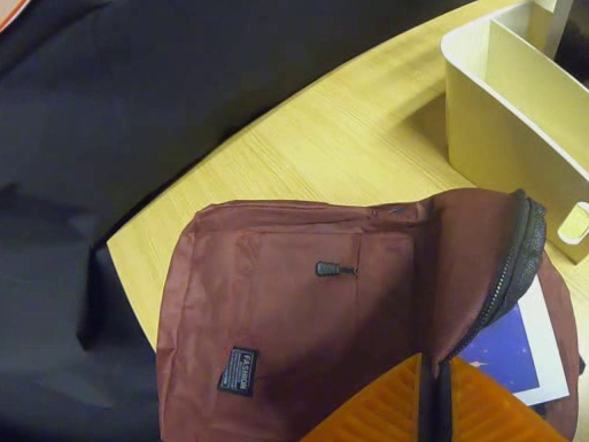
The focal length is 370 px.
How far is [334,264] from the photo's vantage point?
321mm

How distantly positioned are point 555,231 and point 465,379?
0.293 metres

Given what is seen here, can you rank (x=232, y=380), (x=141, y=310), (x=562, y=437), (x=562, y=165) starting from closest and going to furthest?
(x=562, y=437) → (x=562, y=165) → (x=232, y=380) → (x=141, y=310)

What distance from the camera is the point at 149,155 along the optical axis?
0.455 metres

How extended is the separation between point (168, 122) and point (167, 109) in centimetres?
2.2

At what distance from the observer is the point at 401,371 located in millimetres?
124

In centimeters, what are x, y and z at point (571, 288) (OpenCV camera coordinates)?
(28.2, 8.5, 29.8)

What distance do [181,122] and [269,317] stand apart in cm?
29.3

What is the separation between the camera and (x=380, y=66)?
543 millimetres

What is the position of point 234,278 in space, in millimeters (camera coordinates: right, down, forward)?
(-58, 60, 342)

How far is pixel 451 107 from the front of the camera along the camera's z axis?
0.334 metres

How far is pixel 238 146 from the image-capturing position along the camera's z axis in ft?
1.781

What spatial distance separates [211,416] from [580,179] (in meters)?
0.389

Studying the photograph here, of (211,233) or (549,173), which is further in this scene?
(211,233)

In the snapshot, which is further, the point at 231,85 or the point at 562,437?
the point at 231,85

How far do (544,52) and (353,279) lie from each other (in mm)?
334

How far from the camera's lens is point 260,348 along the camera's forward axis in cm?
30.4

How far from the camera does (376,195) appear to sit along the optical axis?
43.5 cm

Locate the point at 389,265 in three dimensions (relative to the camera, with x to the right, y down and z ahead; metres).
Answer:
(0.081, 0.044, 0.308)

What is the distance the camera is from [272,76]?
476mm

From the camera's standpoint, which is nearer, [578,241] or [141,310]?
[578,241]

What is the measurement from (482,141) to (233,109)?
32.9cm

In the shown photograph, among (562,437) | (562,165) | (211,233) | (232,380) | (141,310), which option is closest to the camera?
(562,437)
